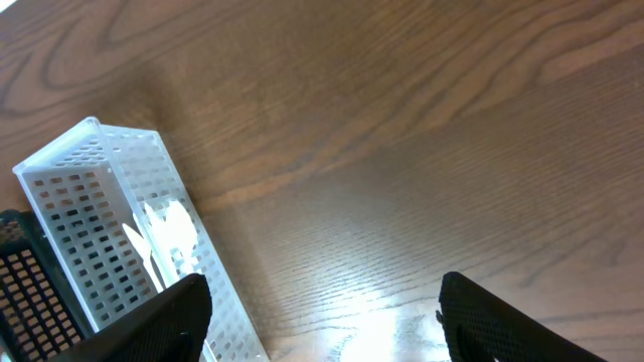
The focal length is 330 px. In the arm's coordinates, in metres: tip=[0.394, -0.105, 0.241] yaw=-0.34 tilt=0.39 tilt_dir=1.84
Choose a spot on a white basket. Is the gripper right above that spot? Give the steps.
White basket: pixel (72, 192)
Spot straight below the gripper: (375, 187)
Offset right in the picture ≈ -0.342 m
Offset up in the picture ≈ -0.014 m
Picture right, in the arm's axes = (cos(yaw), sin(yaw)) = (cos(-0.34), sin(-0.34)) = (0.943, -0.333)
Picture up, in the arm's axes = (-sin(yaw), cos(yaw)) = (0.333, 0.943)
Move = offset right × picture right + offset up × picture up = -0.342 × (0.943, -0.333) + (-0.014) × (0.333, 0.943) = (-0.327, 0.101) m
Target = tip + move = (0.394, -0.105) + (-0.327, 0.101) = (0.067, -0.004) m
Distance to move = √((-0.327)² + 0.101²) = 0.342 m
Lined up (within 0.02 m)? 0.342 ≥ 0.02, so no
